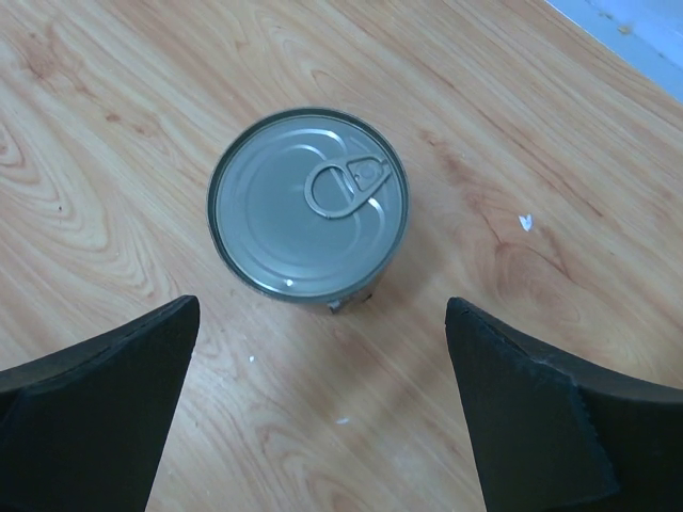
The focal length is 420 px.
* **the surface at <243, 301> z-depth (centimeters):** 25.4
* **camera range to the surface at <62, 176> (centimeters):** 27.3
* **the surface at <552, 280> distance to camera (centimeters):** 25.0
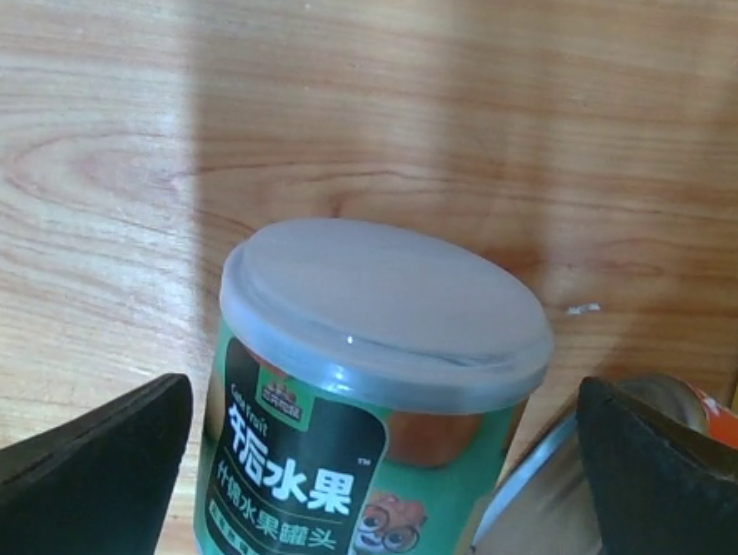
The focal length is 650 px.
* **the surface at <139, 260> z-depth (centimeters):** 16.9
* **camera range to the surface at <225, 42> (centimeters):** 15.0
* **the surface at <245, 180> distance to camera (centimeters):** 16.2
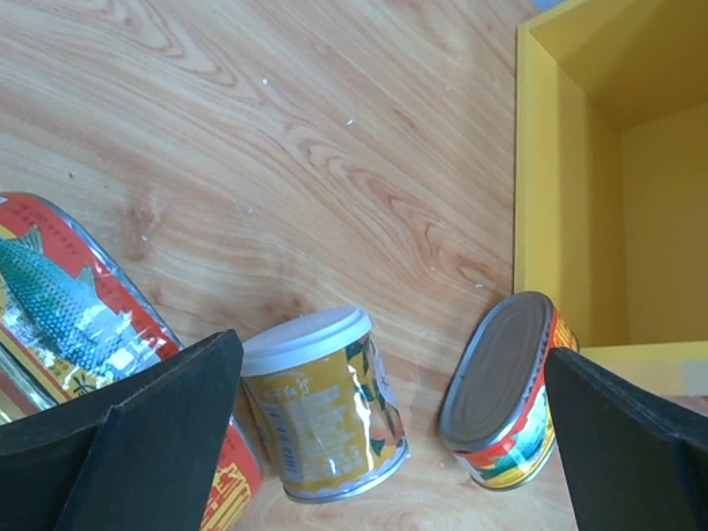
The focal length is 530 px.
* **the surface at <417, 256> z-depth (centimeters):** 37.5
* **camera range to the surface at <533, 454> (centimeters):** 32.0
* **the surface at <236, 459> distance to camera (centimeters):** 19.1
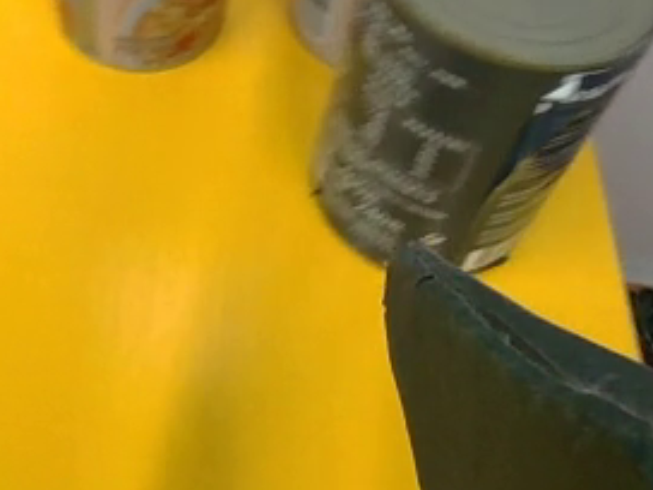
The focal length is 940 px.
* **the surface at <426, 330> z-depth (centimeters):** 13.4
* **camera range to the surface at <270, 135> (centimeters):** 32.4
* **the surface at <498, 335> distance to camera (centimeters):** 11.1
